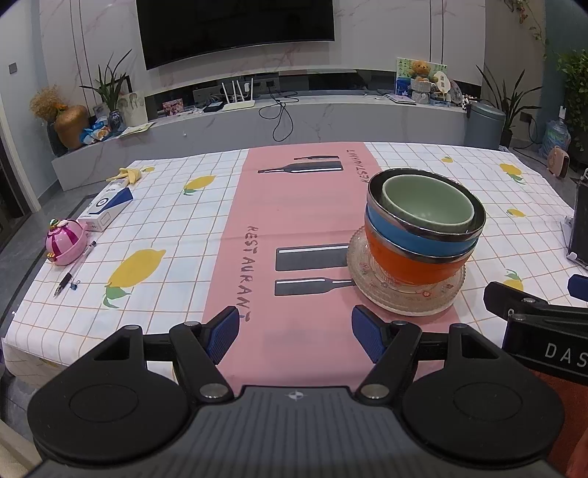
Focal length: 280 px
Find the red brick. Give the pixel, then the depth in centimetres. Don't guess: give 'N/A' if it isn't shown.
N/A
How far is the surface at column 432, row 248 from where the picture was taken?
Approx. 21.7 centimetres
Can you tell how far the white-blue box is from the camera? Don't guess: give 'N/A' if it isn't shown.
Approx. 45.7 centimetres
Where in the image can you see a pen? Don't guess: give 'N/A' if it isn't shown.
column 72, row 270
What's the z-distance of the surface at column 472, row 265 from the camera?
Approx. 32.6 centimetres
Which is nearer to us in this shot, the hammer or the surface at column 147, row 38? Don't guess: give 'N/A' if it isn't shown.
N/A
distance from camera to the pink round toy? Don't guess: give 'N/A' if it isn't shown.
Approx. 36.1 centimetres
